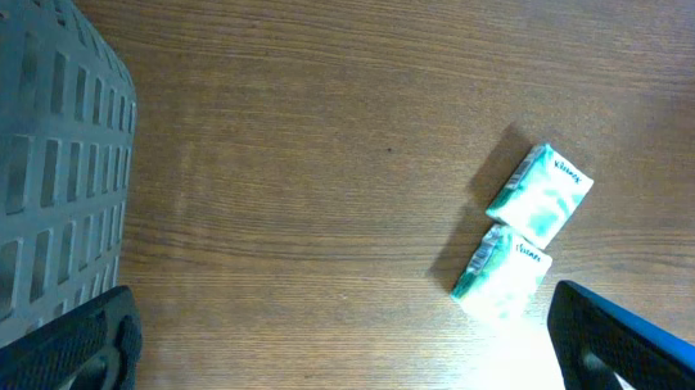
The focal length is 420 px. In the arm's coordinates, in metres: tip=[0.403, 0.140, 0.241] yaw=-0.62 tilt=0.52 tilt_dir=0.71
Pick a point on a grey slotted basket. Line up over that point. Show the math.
Grey slotted basket: at (35, 100)
Going straight down, the gripper lands at: (304, 213)
Gap right in the image ≈ -0.105 m
Gap up in the image ≈ 0.056 m
Image right, in the arm's axes = (cos(yaw), sin(yaw)) = (cos(-0.62), sin(-0.62)) = (0.814, -0.581)
Image up, in the arm's axes = (-sin(yaw), cos(yaw)) = (0.581, 0.814)
Move = gap right * image right + gap up * image up = -0.105 * (0.814, -0.581) + 0.056 * (0.581, 0.814) = (-0.053, 0.107) m
Target = tip + move = (0.403, 0.140) + (-0.053, 0.107) = (0.350, 0.247) m
Length of the move = sqrt((-0.053)^2 + 0.107^2) = 0.119 m
Lined up to begin with (within 0.02 m)? 0.119 >= 0.02, so no
